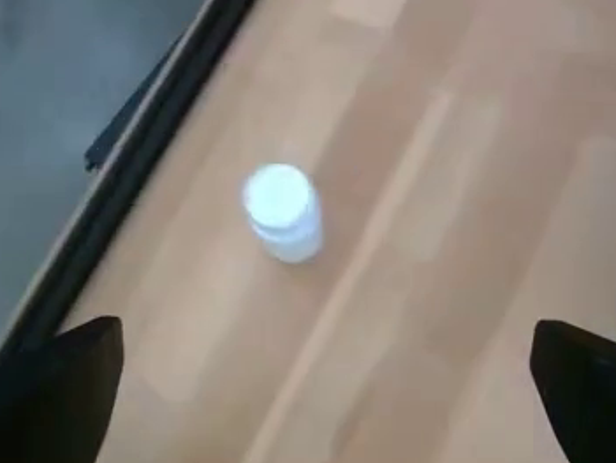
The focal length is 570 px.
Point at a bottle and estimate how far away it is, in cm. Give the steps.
Pixel: (280, 196)
Opposite edges: (254, 228), (317, 196)
Size in the image = √((317 - 254)² + (228 - 196)²) = 71 px
True size ≈ 3.7 cm
Distance from the camera = focal length × true size / size in the image = 570 × 3.7 / 71 = 29.7 cm
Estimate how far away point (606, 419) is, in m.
0.08
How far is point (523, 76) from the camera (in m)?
0.37
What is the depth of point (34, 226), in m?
1.40
